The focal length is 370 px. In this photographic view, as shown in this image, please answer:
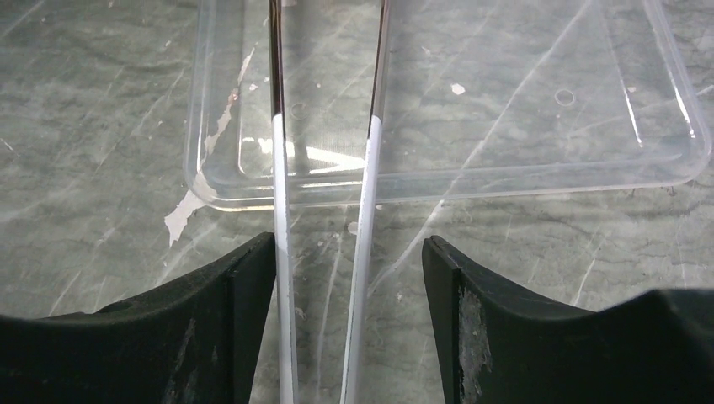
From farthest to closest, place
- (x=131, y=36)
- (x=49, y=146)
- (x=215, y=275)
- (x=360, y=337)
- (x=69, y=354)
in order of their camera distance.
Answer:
(x=131, y=36)
(x=49, y=146)
(x=360, y=337)
(x=215, y=275)
(x=69, y=354)

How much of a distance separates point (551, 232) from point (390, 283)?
8.3cm

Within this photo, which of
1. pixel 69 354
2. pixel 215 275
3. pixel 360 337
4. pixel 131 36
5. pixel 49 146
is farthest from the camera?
pixel 131 36

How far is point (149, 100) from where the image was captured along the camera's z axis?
197 mm

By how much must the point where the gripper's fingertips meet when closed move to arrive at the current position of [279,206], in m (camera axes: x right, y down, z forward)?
(-0.030, -0.016, 0.009)

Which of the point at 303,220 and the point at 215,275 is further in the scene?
the point at 303,220

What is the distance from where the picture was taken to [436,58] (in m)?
0.21

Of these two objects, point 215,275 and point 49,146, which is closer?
point 215,275

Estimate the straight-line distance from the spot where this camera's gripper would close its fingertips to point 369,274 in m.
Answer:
0.03

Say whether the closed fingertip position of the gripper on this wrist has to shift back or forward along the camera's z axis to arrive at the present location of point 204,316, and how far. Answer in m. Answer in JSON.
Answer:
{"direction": "back", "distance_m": 0.065}

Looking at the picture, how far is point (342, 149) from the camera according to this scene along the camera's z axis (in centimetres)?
18.9

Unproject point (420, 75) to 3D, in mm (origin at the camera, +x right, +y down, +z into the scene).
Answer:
(32, -69, 202)

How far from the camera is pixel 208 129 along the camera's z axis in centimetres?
19.2

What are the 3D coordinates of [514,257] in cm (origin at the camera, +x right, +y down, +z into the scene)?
(7.2, 2.8, 17.4)

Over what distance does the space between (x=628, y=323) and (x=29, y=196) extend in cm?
24.2

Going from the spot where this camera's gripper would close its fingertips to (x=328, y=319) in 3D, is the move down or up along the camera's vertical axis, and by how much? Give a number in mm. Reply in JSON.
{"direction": "down", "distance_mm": 35}

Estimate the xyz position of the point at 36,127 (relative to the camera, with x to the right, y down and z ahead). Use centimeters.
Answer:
(-17.4, -3.9, 19.2)

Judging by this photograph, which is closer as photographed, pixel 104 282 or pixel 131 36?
pixel 104 282

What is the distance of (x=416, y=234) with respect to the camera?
0.18 meters

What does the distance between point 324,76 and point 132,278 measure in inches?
5.51

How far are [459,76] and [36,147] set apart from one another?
228 mm

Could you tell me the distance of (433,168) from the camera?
18.7 cm

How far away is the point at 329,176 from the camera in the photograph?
0.607 ft

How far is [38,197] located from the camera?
18.1cm

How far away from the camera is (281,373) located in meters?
0.15

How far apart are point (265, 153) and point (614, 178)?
0.18 m

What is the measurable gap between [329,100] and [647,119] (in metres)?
0.17
